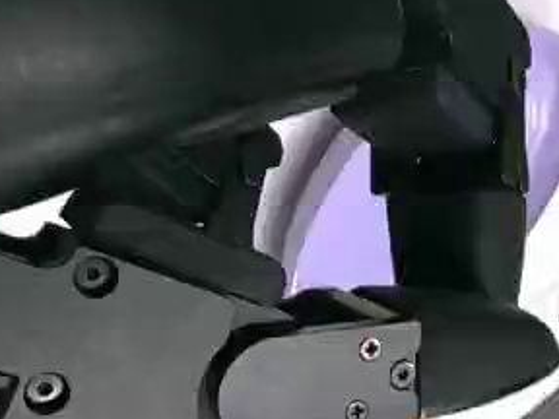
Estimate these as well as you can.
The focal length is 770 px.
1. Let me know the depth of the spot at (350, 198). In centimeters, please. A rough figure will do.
approximately 35cm
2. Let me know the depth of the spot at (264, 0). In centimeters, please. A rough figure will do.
approximately 7cm
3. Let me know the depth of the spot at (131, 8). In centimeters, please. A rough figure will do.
approximately 7cm
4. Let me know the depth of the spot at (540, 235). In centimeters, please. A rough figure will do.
approximately 53cm
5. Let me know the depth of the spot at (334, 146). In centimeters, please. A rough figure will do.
approximately 31cm
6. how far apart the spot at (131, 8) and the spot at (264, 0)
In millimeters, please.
approximately 14mm
